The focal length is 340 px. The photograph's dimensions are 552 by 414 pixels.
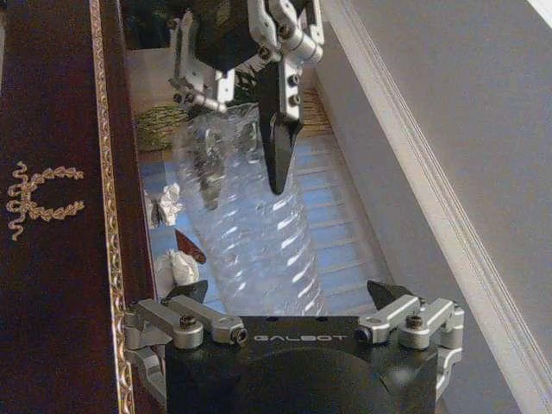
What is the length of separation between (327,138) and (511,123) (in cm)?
185.4

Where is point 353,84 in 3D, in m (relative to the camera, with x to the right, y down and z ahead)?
(0.652, -1.010, 2.711)

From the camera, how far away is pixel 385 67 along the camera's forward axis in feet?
8.731

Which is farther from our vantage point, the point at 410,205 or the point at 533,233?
the point at 410,205

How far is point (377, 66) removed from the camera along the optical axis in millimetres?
2689

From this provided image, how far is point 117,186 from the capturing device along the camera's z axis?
0.370 metres

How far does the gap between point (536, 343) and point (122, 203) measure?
2282 millimetres

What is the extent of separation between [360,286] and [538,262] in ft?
4.308

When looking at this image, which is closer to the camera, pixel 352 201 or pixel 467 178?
pixel 467 178

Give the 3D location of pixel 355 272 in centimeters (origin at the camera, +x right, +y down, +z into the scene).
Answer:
(70.8, 54.2, 286.3)

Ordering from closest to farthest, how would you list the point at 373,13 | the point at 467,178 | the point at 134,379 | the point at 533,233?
the point at 134,379 < the point at 533,233 < the point at 467,178 < the point at 373,13

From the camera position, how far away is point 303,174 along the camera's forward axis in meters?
3.219

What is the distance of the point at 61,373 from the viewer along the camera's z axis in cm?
28.7

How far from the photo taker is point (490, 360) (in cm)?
182.7

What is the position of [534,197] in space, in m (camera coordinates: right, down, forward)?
(1.323, -0.057, 1.688)

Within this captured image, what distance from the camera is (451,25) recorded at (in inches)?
78.15

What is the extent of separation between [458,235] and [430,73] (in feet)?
3.520

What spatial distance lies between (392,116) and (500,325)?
1519mm

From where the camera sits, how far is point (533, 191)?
168.7cm

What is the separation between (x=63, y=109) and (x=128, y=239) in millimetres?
200

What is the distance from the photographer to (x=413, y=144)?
238.5 centimetres

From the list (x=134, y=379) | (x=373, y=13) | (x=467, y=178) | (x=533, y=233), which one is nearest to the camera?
(x=134, y=379)

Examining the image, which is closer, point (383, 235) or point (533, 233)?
point (533, 233)
